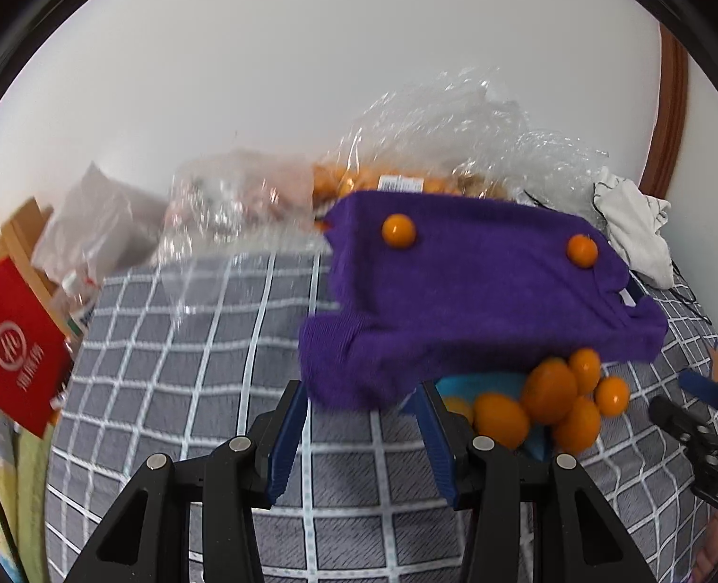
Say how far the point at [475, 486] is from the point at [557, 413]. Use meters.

It comes to 0.124 m.

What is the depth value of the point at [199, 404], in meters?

About 0.168 m.

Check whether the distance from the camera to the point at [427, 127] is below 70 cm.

yes

